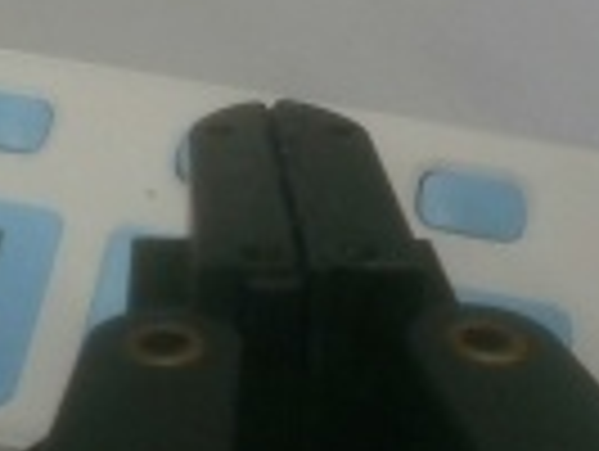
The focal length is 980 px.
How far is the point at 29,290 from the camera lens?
0.158 metres

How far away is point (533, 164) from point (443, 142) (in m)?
0.016

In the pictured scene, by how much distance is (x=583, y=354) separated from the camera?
164mm

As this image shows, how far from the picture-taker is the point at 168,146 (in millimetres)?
172

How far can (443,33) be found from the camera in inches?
8.92

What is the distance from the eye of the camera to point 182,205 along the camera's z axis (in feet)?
0.549

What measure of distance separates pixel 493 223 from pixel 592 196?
1.9 cm

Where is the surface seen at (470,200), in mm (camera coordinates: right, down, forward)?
(29, -5, 174)

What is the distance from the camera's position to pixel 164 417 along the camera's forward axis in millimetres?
65

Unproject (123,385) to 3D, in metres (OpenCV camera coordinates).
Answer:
(-0.012, 0.011, 0.068)

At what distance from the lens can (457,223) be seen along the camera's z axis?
17.1 cm

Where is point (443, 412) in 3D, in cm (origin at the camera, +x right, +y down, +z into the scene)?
(0.9, 1.2, 6.8)

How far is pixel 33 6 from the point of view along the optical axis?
0.217 meters

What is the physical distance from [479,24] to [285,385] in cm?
16.3

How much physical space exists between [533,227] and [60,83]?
0.286 ft

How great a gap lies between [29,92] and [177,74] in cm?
4.7

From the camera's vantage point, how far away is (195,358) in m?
0.071
